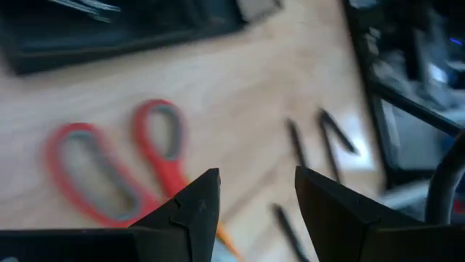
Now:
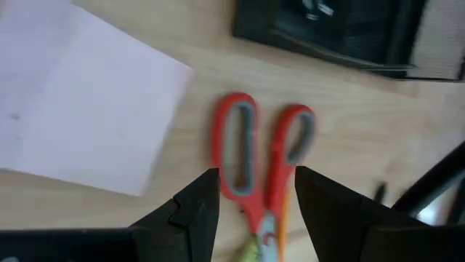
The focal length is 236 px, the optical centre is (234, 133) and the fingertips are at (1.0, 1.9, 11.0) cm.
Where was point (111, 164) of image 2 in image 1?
out of view
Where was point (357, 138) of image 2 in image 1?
[237, 99]
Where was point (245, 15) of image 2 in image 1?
[10, 51]
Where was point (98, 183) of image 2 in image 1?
out of view
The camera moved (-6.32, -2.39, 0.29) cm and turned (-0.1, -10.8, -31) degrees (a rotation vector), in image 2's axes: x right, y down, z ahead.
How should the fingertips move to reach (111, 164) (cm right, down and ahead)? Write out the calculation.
Same point in image 1: out of view, so can't triangulate
Depth by eye ≈ 12.7 cm
Right of the camera = (x - centre x) · depth / focal length = (111 - 234) · 12.7 / 236 = -6.6 cm
Down from the camera = (y - centre y) · depth / focal length = (164 - 133) · 12.7 / 236 = 1.7 cm
From the fingertips = (right, down, depth) - fingertips = (-6.6, 1.7, 12.7) - (1.0, 1.9, 11.0) = (-7.6, -0.2, 1.7) cm
Would the fingertips close on that exact spot? no
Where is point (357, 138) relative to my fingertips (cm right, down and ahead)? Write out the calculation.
Same point in image 1: (237, 99)
Lens distortion: small
Corrected for the turn = (237, 99) rotated by (0.1, 10.8, 31) degrees = (298, 116)
Disparity in x = 298 - 357 = -59 px
Pixels from centre = 298 - 234 = 64 px
Depth = (focal length · move right - pixels from centre · move ahead) / disparity = (236 · (-6.32) - 64 · 0.29) / (-59) = (-1491.52 - 18.56) / (-59) = -1510.08 / (-59) = 25.6 cm
Right of the camera ≈ 13.5 cm
Down from the camera ≈ 0.5 cm
From the fingertips = (right, down, depth) - fingertips = (13.5, 0.5, 25.6) - (1.0, 1.9, 11.0) = (12.5, -1.4, 14.6) cm
Would the fingertips close on that exact spot? no
